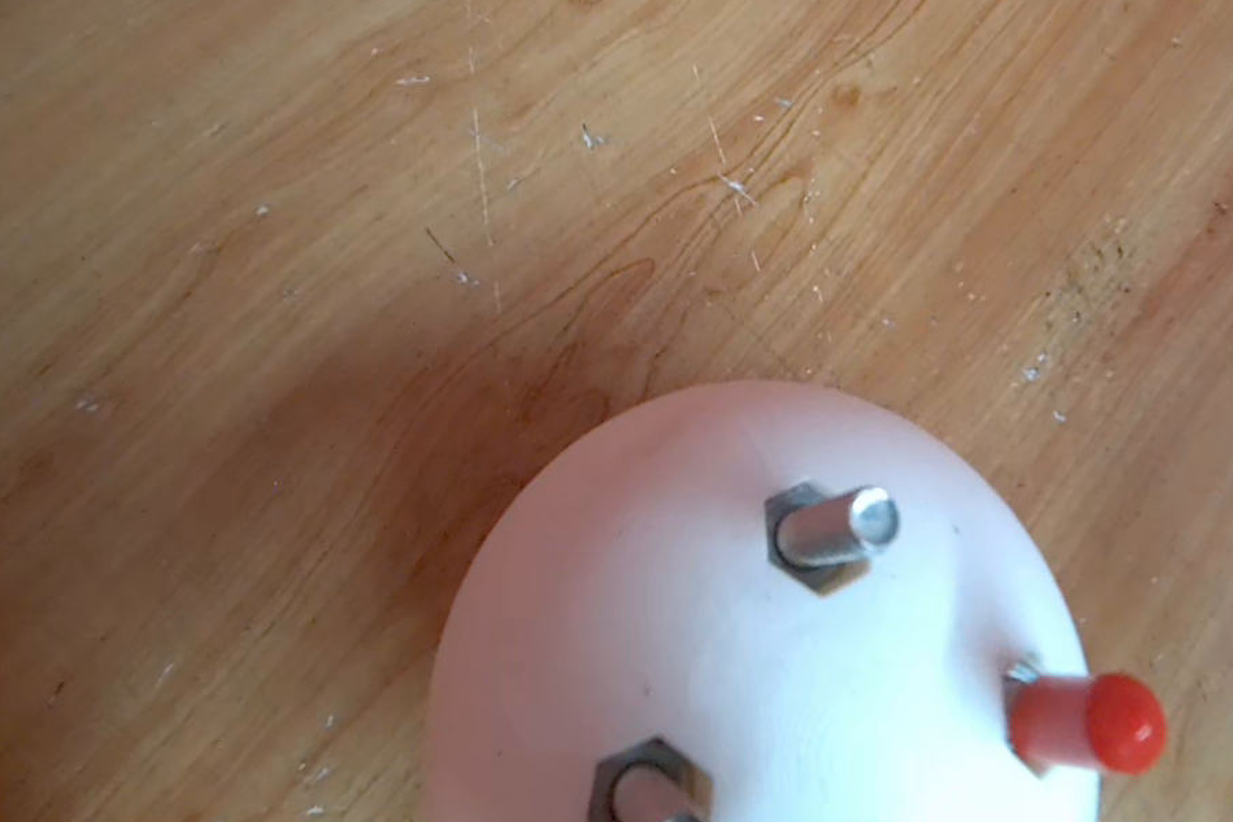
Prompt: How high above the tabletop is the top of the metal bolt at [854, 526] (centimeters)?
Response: 13.3 cm.

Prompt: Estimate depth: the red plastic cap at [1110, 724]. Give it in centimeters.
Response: 11.0 cm.

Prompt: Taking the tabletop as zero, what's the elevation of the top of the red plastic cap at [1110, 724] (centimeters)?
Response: 13.6 cm.

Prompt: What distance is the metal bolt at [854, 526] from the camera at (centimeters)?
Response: 11.0 cm.

